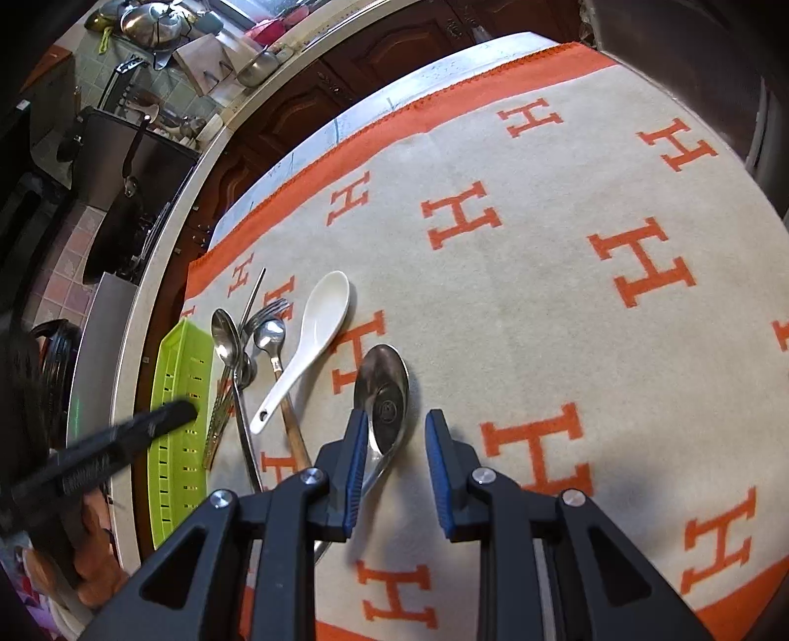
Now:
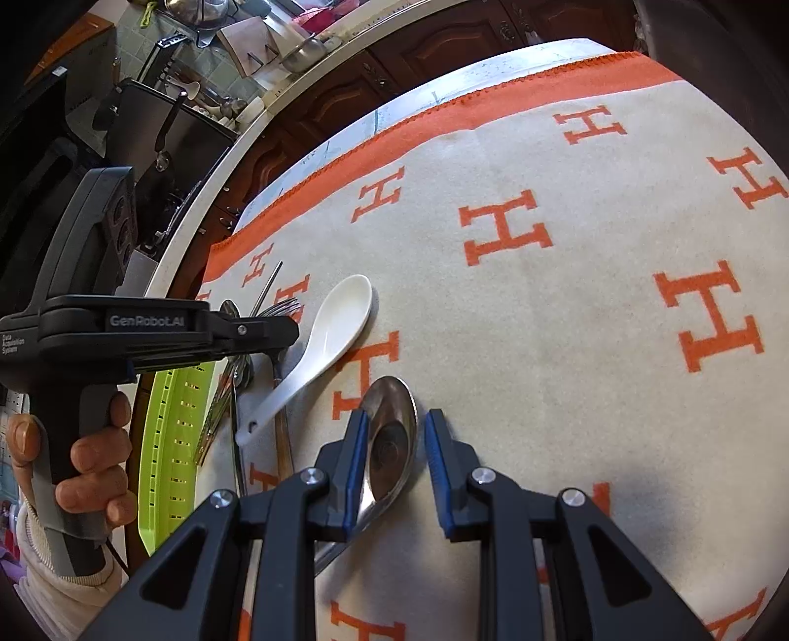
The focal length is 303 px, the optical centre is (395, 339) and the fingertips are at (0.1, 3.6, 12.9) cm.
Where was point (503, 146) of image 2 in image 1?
[454, 145]
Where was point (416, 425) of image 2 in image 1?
[407, 380]
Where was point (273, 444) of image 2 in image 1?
[283, 427]
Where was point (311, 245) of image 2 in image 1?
[293, 250]
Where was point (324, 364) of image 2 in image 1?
[317, 352]
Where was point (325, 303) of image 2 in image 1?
[311, 299]
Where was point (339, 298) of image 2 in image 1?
[322, 293]
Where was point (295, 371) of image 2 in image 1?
[294, 360]
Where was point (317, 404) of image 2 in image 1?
[317, 384]
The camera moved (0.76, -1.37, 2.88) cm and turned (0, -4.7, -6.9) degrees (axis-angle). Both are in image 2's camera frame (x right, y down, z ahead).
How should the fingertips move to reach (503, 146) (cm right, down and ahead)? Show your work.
Match in image 1: (454, 145)
Lens distortion: too large to triangulate
Depth: about 16.7 cm
Right of the camera: about 7.4 cm
Down from the camera: about -13.2 cm
From the fingertips = (right, down, depth) - fingertips = (7.4, -13.2, 16.7) - (0.1, 3.6, 12.9) = (7.3, -16.8, 3.8) cm
Would the fingertips close on that exact spot? no
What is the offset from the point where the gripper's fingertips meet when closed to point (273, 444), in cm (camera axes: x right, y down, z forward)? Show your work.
Match in image 1: (283, 427)
Lens distortion: too large to triangulate
Depth: about 18.0 cm
Right of the camera: about -8.1 cm
Down from the camera: about 6.9 cm
From the fingertips = (right, down, depth) - fingertips = (-8.1, 6.9, 18.0) - (0.1, 3.6, 12.9) = (-8.2, 3.3, 5.1) cm
Would the fingertips close on that exact spot? no
